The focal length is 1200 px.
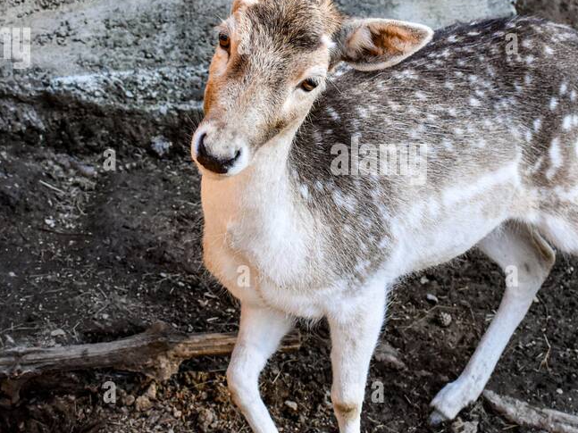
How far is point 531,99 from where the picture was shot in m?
4.67

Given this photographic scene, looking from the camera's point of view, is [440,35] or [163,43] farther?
[163,43]

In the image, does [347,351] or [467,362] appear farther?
[467,362]

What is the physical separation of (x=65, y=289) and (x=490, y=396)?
191 cm

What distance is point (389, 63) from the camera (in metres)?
3.96

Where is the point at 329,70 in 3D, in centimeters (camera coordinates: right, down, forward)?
(14, -49, 404)

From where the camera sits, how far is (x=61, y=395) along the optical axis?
4.81 metres

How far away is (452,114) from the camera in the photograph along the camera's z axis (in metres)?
4.54

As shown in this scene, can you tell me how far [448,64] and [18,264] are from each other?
7.24ft

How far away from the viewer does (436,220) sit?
14.7ft

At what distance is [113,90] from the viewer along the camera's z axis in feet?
21.1

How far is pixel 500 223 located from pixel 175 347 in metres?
1.39

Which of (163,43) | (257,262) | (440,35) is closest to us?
(257,262)

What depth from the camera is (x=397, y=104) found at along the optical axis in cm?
452

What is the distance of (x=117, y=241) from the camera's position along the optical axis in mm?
5710

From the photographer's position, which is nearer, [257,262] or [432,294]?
[257,262]

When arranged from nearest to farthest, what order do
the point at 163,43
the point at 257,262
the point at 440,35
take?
1. the point at 257,262
2. the point at 440,35
3. the point at 163,43

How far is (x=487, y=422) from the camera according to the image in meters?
4.90

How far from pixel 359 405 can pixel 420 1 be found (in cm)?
283

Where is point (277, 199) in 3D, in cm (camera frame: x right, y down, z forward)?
(-4, -6, 404)

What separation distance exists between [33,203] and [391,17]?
2.10 metres

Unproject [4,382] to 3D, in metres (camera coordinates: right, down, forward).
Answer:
(-1.10, 0.64, 4.75)

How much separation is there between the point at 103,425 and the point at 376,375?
3.83 ft
